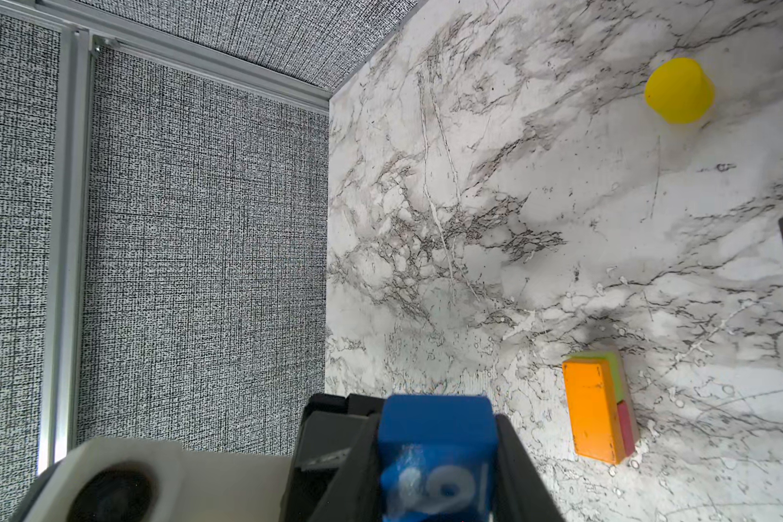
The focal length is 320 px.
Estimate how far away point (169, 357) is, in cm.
58.0
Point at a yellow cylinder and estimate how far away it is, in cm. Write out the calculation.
Location: (680, 87)
Edge pixels: (657, 69), (704, 112)
Size in the image = √((704 − 657)² + (112 − 69)²) = 64 px
True size ≈ 4.0 cm
Depth = focal length × true size / size in the image = 320 × 4.0 / 64 = 20.0 cm
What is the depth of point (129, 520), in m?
0.100
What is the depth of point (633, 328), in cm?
23.7
